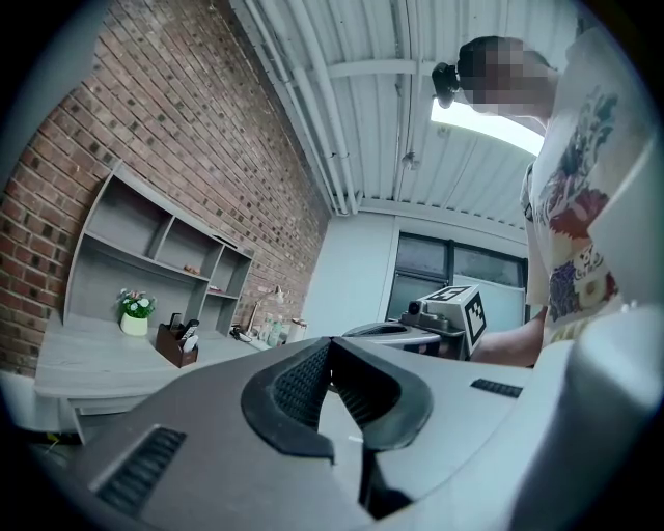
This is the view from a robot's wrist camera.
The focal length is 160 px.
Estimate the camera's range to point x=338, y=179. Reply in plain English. Roughly 1.75m from the viewpoint.
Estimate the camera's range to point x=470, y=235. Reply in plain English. Roughly 2.13m from the viewpoint.
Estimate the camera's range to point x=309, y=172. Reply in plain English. Roughly 1.70m from the viewpoint.
